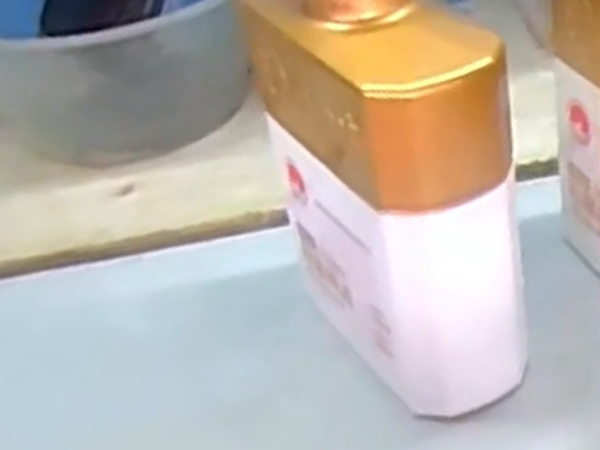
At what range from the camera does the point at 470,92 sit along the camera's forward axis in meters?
0.325

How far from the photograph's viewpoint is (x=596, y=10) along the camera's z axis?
373mm

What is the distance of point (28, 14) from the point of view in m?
0.543

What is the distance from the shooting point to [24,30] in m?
0.545

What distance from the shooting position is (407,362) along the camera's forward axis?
375 mm

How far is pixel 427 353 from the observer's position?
0.369 metres

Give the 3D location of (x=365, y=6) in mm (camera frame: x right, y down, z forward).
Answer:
(21, -68, 345)

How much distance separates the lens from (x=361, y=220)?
1.160 ft

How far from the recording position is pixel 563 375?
1.318ft

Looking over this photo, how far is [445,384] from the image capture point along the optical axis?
0.374 m
